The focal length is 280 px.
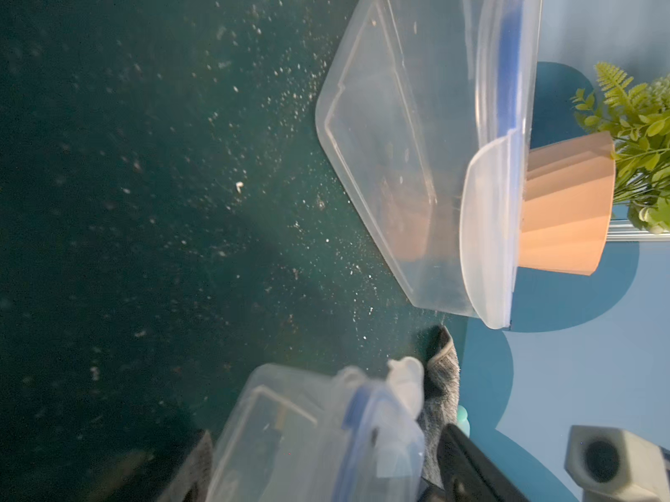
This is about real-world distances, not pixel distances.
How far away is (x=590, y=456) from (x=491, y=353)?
0.554 m

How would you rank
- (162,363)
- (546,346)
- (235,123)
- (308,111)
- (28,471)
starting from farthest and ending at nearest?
(546,346) → (308,111) → (235,123) → (162,363) → (28,471)

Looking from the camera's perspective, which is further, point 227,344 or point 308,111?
point 308,111

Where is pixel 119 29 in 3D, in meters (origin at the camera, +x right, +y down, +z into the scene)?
(-0.054, -0.052, 0.073)

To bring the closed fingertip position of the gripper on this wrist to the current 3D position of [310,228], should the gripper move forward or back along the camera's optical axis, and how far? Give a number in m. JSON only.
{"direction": "forward", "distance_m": 0.050}

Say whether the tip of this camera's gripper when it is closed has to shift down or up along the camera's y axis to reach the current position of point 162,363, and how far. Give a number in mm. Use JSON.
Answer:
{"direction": "up", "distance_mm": 26}

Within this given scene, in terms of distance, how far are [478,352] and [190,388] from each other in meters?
0.703

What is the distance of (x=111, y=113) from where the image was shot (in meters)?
0.071

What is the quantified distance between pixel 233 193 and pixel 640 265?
33.74 inches

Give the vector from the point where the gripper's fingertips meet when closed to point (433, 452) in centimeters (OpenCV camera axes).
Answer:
(10.9, 14.7, 20.3)

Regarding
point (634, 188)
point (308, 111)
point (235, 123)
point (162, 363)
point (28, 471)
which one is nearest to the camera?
point (28, 471)

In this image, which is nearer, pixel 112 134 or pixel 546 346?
pixel 112 134

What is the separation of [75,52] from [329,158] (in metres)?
0.102

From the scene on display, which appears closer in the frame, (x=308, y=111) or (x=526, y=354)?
(x=308, y=111)

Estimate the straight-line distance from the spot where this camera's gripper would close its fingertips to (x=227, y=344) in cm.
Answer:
4.5

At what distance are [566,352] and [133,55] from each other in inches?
31.12

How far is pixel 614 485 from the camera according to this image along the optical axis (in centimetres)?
13.3

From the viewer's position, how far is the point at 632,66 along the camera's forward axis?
466mm

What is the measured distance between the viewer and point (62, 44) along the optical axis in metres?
0.063

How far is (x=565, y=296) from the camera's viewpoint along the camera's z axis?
2.106 feet

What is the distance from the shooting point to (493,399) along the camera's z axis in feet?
1.978

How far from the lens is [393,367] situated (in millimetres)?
247

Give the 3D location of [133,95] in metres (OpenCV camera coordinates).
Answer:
(-0.053, -0.038, 0.075)

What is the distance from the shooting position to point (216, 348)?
97 millimetres

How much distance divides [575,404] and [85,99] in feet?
2.591

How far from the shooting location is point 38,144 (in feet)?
0.196

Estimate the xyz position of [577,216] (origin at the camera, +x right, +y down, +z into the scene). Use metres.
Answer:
(0.315, -0.040, 0.384)
